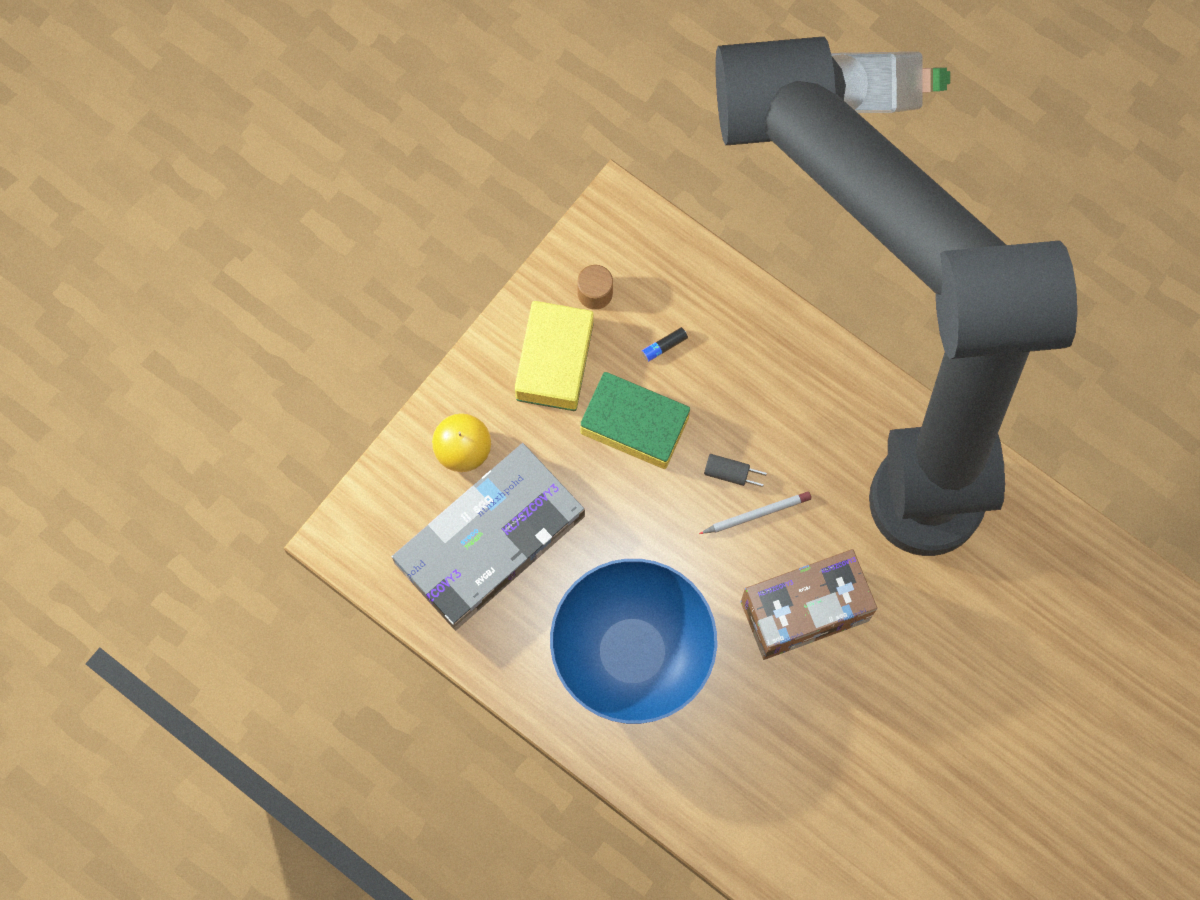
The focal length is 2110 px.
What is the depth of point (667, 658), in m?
2.154
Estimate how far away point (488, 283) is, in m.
3.143
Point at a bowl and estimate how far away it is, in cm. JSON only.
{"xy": [633, 641], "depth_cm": 215.9}
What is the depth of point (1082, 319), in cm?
313.2
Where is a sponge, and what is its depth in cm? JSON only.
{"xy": [634, 420], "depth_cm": 218.9}
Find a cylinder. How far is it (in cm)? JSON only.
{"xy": [595, 287], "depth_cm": 222.5}
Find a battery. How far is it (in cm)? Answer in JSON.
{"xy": [664, 344], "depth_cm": 223.5}
